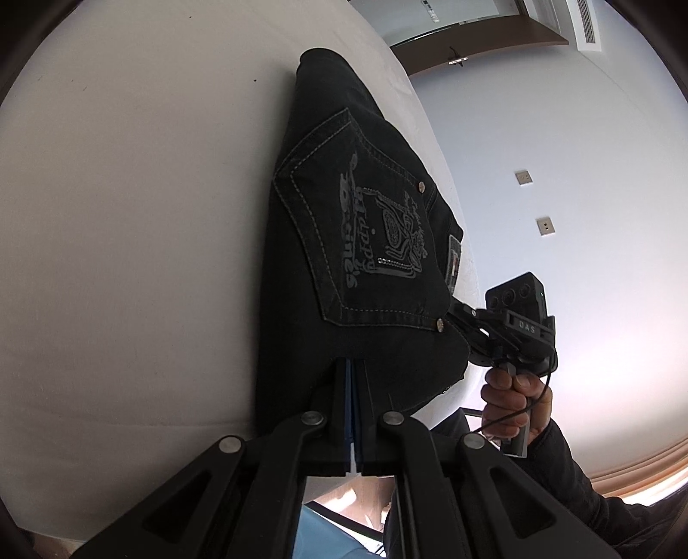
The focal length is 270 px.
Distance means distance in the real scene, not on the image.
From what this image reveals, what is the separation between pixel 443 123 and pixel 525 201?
2.825 ft

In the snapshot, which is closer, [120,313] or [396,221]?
[120,313]

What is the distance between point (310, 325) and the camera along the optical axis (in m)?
0.107

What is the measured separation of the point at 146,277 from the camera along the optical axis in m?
0.075

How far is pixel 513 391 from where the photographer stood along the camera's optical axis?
0.722 ft

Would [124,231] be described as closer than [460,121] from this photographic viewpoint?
Yes

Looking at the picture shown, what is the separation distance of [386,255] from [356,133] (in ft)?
0.269

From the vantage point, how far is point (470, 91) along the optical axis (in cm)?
141.8

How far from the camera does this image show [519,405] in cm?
21.1

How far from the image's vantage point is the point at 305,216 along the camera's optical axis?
11.3cm

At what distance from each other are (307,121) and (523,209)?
59.11 inches

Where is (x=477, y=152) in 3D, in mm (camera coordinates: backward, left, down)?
(-1352, -862, -913)

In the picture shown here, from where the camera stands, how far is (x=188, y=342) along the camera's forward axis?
8.5 cm

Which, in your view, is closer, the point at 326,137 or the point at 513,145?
the point at 326,137

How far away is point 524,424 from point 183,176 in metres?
0.342

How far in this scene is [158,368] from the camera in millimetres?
74

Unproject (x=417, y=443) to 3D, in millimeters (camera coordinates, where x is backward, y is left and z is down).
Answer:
(-64, -21, 41)
